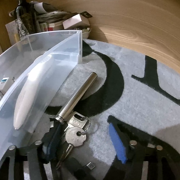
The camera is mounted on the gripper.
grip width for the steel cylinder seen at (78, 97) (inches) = 0.6
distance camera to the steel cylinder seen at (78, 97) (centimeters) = 13.5
